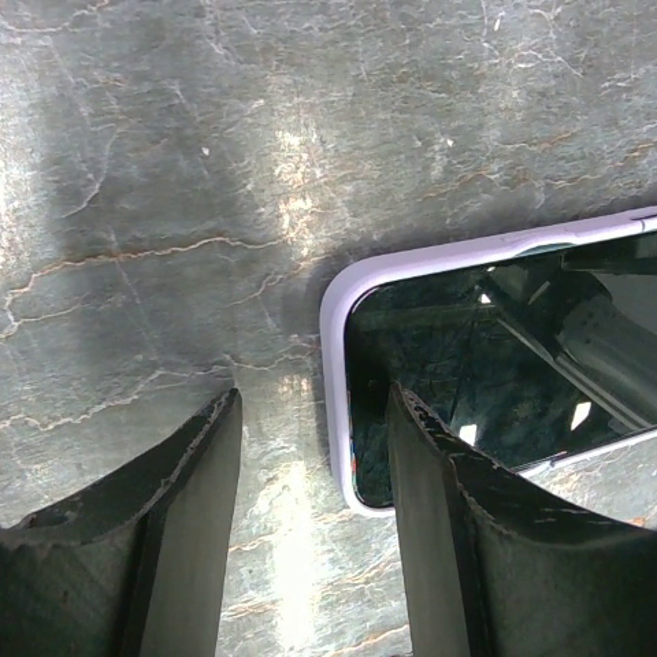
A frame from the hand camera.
> I need to know whether the phone is less than 3.5 cm from the hand's fingertips.
Nope.
